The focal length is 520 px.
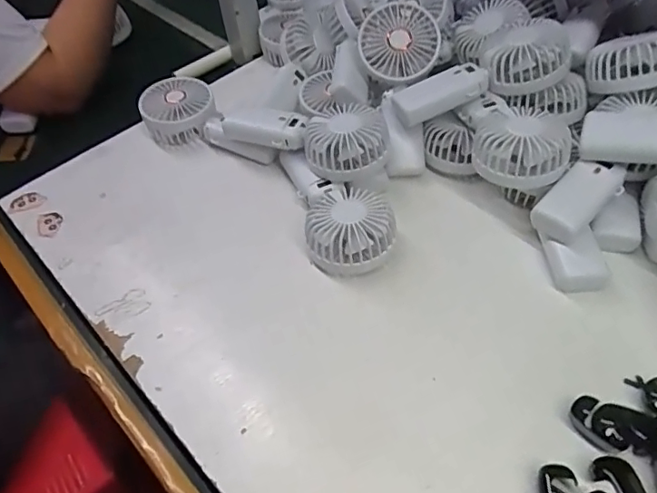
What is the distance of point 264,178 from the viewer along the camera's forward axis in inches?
23.22

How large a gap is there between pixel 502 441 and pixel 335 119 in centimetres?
33.7

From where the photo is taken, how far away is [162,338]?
1.549ft

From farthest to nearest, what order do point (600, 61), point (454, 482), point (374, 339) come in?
1. point (600, 61)
2. point (374, 339)
3. point (454, 482)

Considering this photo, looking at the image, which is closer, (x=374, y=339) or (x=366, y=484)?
(x=366, y=484)

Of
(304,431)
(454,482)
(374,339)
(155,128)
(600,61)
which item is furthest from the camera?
(155,128)

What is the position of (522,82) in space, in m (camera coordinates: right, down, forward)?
(0.195, -0.165, 0.526)

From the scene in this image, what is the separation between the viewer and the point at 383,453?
40.1 centimetres

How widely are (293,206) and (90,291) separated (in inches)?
8.55

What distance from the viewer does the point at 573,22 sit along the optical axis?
1.929 ft

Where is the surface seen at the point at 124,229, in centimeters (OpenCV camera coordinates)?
(-21.9, -1.8, 56.4)

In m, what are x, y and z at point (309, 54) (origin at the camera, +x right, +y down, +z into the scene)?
(-0.023, -0.242, 0.660)

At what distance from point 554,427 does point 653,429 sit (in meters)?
0.068

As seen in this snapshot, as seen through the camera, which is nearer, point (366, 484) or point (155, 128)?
point (366, 484)

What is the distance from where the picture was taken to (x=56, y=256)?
53.8 centimetres

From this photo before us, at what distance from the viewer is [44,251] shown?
1.798 feet

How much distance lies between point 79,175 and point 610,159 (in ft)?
1.891

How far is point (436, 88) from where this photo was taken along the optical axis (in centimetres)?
54.3

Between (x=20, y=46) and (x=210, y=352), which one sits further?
(x=20, y=46)

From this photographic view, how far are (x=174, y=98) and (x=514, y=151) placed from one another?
400 millimetres

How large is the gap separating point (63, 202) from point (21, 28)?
0.814 feet

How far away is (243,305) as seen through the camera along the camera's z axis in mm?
501

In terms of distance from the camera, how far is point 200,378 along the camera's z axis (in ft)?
1.472
